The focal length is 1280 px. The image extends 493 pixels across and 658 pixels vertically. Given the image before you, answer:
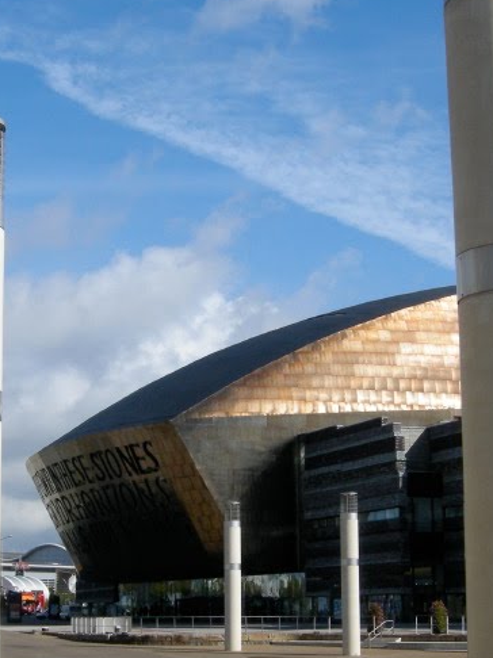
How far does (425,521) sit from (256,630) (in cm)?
1203

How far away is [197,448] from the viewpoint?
256ft

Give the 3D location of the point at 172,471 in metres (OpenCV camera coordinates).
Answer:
(-4.56, 8.85, 78.85)

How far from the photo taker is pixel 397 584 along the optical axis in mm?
73410

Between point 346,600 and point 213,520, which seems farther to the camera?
point 213,520

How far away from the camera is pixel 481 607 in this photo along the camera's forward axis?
18.8 feet

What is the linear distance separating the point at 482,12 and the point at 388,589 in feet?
230

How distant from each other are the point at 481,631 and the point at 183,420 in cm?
7233

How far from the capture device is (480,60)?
246 inches

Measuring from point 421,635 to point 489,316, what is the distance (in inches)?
2251

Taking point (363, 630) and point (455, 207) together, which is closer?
point (455, 207)

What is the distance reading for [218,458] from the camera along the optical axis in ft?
259

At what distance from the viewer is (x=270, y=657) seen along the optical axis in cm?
4214

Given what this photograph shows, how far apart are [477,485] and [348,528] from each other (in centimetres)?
4076

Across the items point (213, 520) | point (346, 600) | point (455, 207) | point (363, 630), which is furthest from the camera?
point (213, 520)

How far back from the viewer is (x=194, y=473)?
77.9m

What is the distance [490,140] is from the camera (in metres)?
6.10

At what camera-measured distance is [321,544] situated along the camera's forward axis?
79011mm

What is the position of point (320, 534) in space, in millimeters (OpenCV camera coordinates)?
(4594, 12738, 79188)

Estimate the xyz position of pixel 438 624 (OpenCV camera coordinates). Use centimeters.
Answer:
(894, 1379, 5948)

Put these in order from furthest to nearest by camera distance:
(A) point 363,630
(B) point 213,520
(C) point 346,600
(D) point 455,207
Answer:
(B) point 213,520, (A) point 363,630, (C) point 346,600, (D) point 455,207

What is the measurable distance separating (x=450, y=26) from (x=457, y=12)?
7cm

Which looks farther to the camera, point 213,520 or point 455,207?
point 213,520
